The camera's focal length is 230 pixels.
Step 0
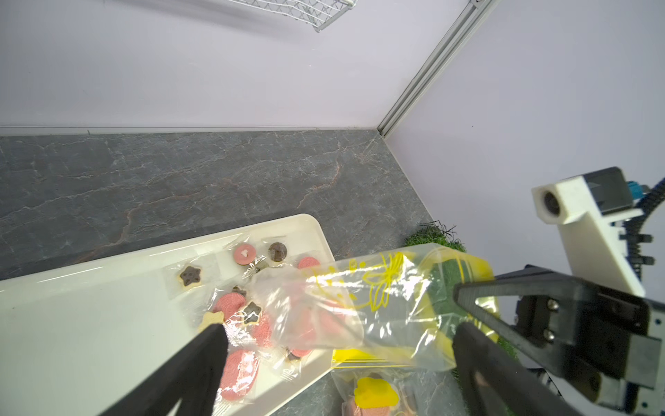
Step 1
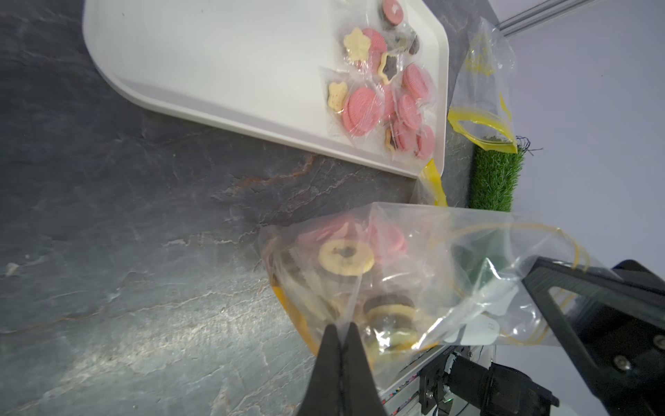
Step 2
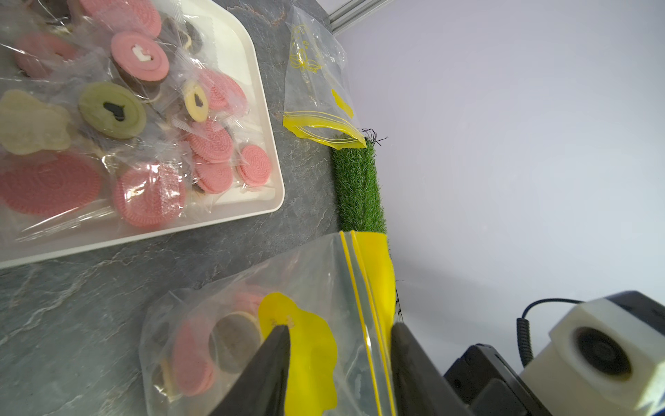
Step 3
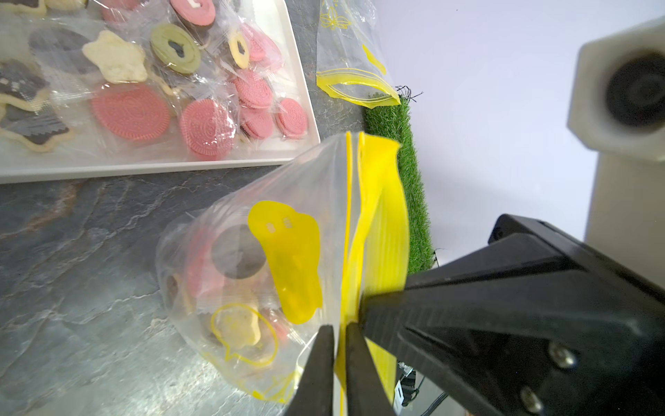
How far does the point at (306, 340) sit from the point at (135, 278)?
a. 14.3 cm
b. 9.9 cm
a

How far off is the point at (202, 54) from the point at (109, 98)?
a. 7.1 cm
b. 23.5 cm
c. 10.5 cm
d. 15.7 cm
a

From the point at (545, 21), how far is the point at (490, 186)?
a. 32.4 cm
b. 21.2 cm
a

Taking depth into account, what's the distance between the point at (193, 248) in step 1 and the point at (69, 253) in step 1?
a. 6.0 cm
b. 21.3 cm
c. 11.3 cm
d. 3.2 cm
a

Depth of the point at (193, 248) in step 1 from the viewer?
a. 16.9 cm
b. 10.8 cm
a

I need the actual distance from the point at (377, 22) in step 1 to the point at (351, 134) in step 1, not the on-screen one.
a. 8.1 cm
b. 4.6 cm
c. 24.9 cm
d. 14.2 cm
d

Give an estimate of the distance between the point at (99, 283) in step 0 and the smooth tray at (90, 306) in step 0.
2.3 cm

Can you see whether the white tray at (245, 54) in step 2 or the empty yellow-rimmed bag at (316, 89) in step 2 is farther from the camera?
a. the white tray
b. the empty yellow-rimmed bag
b

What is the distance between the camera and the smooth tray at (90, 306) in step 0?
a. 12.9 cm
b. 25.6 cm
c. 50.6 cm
b

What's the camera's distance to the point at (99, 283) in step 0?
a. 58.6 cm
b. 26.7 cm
b

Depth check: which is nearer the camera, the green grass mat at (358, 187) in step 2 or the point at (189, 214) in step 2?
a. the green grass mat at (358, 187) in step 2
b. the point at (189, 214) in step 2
b

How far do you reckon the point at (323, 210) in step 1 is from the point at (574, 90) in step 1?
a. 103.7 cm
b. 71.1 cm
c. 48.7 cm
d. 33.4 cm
b

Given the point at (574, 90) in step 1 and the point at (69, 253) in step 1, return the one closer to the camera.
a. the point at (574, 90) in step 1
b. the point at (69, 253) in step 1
b

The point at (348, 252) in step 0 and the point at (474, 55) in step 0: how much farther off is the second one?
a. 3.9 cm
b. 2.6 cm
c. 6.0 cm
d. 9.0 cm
d

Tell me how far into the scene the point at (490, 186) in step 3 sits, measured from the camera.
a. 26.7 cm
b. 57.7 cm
b

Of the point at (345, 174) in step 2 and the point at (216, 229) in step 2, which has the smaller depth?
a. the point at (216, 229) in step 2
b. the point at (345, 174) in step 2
a

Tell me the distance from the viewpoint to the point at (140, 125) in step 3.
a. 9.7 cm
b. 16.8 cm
b

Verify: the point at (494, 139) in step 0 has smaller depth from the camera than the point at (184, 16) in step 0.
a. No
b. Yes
a

